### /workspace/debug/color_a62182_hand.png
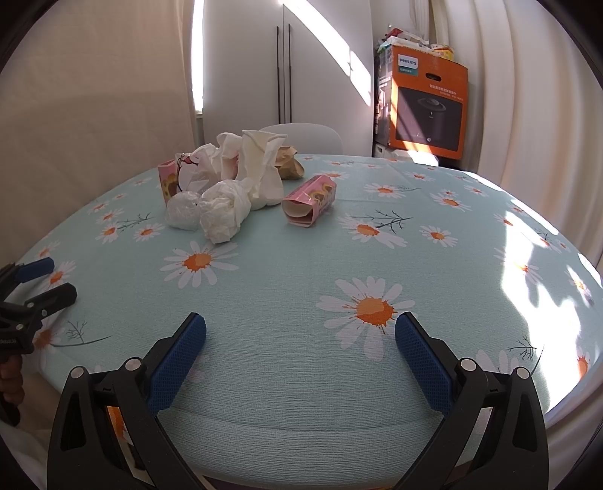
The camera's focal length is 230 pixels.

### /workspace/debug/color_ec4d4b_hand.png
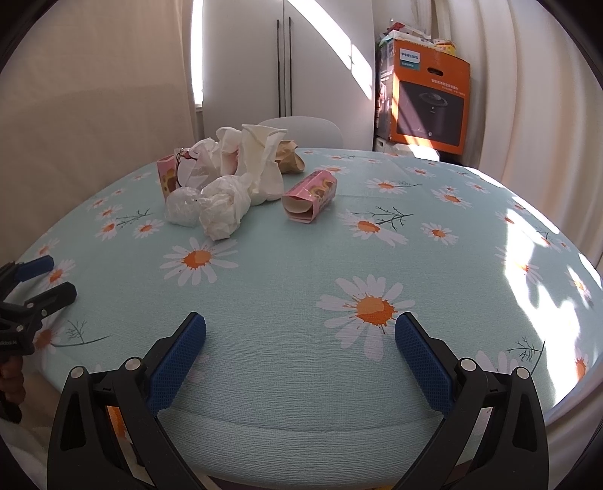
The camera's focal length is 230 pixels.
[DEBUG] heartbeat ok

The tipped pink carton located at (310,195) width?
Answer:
3.5 centimetres
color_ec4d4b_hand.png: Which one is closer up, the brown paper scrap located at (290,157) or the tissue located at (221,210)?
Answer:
The tissue
